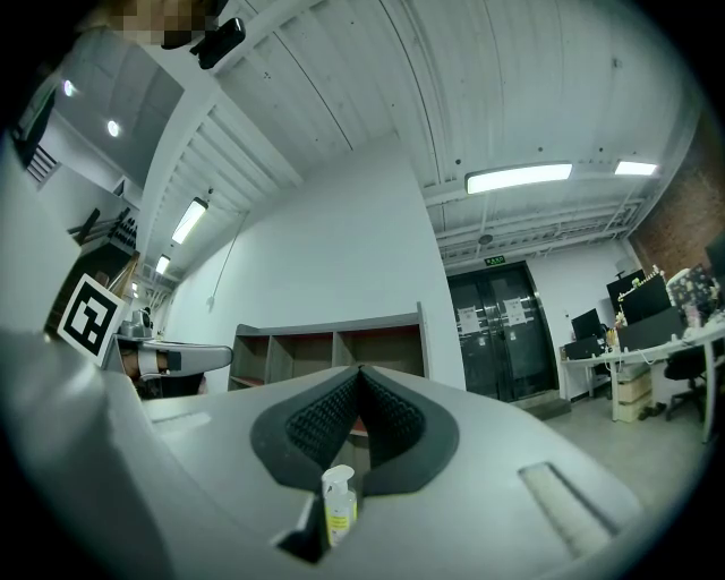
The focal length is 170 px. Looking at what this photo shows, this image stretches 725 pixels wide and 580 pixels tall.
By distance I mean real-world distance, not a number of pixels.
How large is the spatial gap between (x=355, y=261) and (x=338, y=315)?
0.248 meters

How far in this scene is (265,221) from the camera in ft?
4.644

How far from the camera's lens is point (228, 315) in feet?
3.555

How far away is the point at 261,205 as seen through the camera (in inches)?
66.90

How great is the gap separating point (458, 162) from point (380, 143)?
833 millimetres

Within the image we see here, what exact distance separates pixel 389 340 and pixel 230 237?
229.7 centimetres

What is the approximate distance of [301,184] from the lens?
4.628 ft

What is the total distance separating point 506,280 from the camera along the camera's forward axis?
252.5cm

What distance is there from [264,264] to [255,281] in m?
0.133

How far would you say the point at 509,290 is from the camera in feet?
8.040

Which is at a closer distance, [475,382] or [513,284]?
[475,382]

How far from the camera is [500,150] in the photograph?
1.145 meters

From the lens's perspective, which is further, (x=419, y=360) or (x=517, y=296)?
(x=517, y=296)

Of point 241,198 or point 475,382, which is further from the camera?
point 475,382

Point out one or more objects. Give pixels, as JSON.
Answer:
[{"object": "pump bottle", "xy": [337, 504]}]

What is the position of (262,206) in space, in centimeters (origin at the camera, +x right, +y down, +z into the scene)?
(-114.1, -89.2, 165.7)

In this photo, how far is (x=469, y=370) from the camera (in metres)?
2.292

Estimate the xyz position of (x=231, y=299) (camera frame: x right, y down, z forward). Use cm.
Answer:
(-103.3, 10.5, 114.2)
